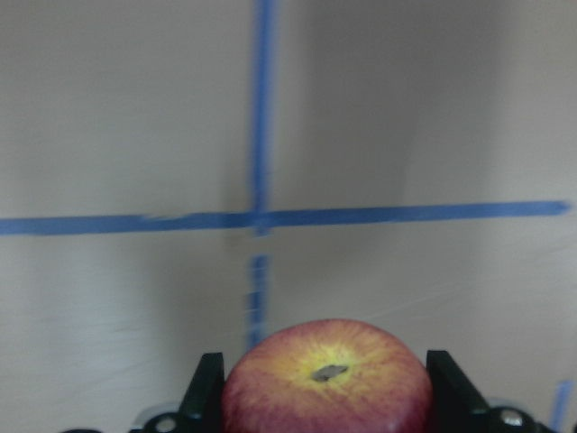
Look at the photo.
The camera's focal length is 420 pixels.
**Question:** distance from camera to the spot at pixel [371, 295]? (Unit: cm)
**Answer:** 28.8

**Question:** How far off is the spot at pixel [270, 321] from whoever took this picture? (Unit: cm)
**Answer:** 28.1

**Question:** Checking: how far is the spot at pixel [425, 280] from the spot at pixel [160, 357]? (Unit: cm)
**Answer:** 18.5

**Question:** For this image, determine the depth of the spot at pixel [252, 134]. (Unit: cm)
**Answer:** 24.4

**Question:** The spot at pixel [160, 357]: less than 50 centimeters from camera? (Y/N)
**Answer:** Y

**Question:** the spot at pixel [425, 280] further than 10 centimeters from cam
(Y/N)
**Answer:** Y

